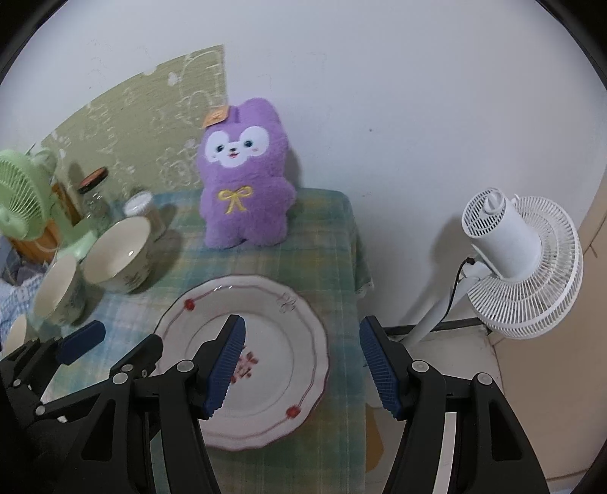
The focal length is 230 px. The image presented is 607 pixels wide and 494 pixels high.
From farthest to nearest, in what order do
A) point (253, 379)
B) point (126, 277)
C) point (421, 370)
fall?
point (126, 277), point (253, 379), point (421, 370)

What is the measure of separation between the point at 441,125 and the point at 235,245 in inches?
15.78

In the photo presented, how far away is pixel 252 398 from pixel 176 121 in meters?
0.433

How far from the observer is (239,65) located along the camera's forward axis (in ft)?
0.832

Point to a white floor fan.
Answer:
[524,262]

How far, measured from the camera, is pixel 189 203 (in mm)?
405

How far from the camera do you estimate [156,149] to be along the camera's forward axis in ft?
1.160

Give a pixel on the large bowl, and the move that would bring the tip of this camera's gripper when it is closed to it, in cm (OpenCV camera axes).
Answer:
(118,255), offset (-28.5, -4.5, 15.0)

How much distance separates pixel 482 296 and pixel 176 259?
1.776 feet

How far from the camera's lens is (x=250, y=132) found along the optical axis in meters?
0.278

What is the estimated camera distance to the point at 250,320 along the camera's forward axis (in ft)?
0.792

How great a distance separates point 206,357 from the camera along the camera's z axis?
80 mm

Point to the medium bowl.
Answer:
[57, 291]

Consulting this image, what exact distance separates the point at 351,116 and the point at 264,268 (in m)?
0.273

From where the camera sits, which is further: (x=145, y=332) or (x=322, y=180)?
(x=322, y=180)

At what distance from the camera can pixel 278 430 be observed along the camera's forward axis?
14.8 cm

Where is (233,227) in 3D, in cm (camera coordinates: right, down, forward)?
(-8.9, -4.4, 29.4)

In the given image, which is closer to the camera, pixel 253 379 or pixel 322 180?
pixel 253 379

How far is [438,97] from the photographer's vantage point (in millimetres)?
267

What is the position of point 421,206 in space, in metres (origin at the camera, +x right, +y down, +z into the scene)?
(0.254, -0.115, 0.440)
